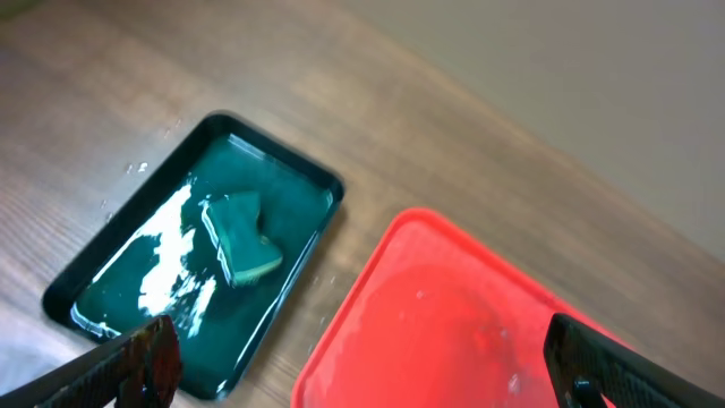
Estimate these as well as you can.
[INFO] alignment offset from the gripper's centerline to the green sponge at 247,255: left by 0.121 m; down by 0.145 m
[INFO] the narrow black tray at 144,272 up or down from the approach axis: down
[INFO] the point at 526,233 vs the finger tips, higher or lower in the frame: higher
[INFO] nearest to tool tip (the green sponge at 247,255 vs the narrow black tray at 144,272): the green sponge
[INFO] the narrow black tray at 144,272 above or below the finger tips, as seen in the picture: above
